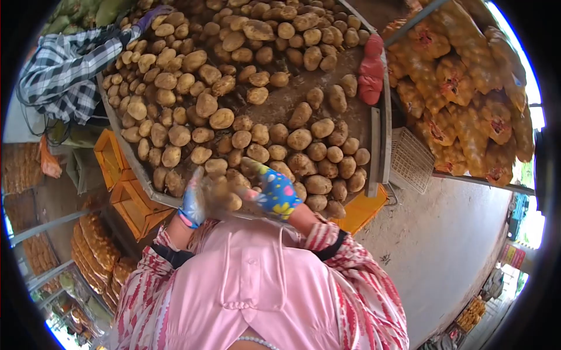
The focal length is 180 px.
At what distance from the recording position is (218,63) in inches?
18.61

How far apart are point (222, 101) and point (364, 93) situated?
0.452m

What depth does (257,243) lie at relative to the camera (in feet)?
1.092

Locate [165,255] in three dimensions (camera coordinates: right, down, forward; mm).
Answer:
(-236, 181, 302)

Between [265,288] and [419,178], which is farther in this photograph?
[419,178]

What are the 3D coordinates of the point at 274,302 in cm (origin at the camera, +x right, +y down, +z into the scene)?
(0.0, 16.4, 18.1)

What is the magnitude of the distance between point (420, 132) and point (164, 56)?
73.72 inches

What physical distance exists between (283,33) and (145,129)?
1.655 ft

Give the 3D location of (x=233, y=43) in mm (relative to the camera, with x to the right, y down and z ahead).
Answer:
(-119, -370, 412)

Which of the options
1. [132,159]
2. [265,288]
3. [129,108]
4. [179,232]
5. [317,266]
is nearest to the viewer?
[265,288]

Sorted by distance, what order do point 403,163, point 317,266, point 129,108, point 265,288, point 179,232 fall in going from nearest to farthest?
point 265,288
point 317,266
point 179,232
point 129,108
point 403,163

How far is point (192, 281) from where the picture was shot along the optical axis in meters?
0.191

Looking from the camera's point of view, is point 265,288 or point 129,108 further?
point 129,108

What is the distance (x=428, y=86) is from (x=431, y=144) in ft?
1.912

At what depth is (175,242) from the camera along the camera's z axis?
338mm

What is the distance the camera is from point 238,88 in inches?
19.66

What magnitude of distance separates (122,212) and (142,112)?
2.293 ft

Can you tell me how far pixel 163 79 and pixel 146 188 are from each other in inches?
13.14

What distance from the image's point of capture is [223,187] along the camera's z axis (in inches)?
15.69

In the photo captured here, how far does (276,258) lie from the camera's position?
254 mm

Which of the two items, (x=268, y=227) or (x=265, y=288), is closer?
(x=265, y=288)

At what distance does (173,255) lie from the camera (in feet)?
1.019

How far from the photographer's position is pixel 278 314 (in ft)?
0.541
